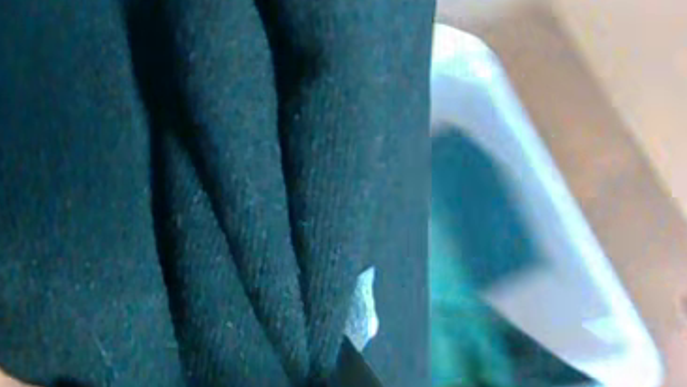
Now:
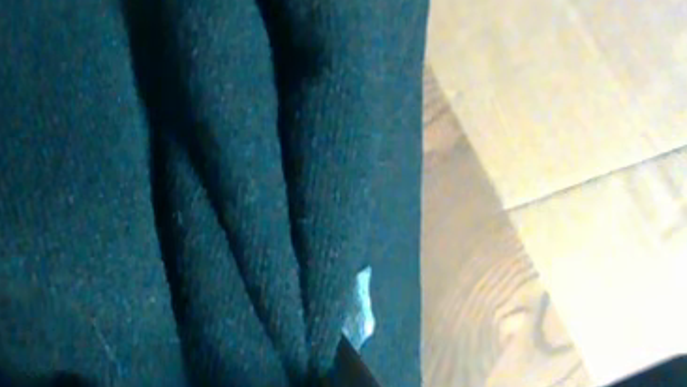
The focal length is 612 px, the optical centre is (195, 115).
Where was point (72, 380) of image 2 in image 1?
on the gripper
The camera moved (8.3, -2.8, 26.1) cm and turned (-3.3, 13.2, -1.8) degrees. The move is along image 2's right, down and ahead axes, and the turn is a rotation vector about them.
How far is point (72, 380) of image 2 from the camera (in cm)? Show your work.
Same point in image 1: it moves with the camera, so can't triangulate
Depth ≈ 6.7 cm
